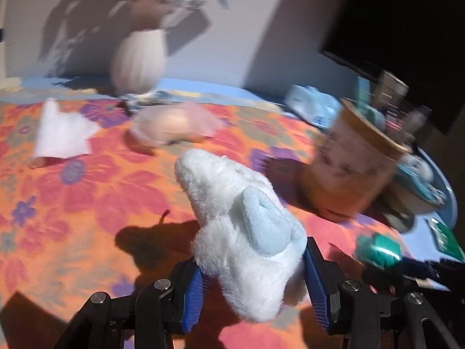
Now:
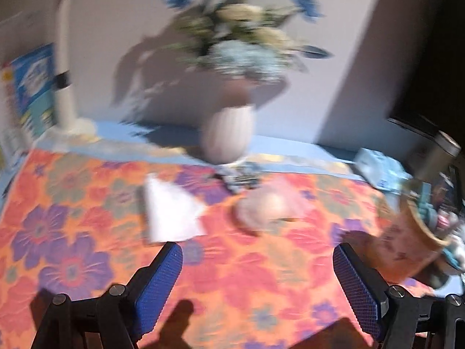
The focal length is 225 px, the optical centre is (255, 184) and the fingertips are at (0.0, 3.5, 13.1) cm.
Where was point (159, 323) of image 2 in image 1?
[19, 250]
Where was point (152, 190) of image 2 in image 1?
[46, 112]
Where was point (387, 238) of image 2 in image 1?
[323, 150]
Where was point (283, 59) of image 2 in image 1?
out of view
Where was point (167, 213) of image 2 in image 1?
[54, 132]
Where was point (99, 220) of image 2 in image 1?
out of view
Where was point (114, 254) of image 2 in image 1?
[1, 180]
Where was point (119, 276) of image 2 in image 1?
out of view
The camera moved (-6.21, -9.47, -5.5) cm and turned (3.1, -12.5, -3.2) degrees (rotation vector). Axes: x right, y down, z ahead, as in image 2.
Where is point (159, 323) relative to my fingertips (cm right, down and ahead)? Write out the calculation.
Match in image 1: (19, 250)
Lens distortion: too large to triangulate
Depth ≈ 18.3 cm
Right of the camera ≈ -9.8 cm
Down from the camera ≈ 14.2 cm
Offset = (right, down, depth) - fingertips = (-9.8, 14.2, 18.3) - (0.0, 3.5, 13.1) = (-9.8, 10.7, 5.2) cm
Between the fingers? no
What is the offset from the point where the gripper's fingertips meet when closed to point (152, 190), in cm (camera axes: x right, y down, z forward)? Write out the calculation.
Match in image 1: (46, 112)
Lens distortion: too large to triangulate
Depth ≈ 27.2 cm
Right of the camera ≈ -13.4 cm
Down from the camera ≈ 0.8 cm
Offset = (right, down, depth) - fingertips = (-13.4, 0.8, 27.2) - (0.0, 3.5, 13.1) = (-13.4, -2.7, 14.1) cm
Between the fingers? no
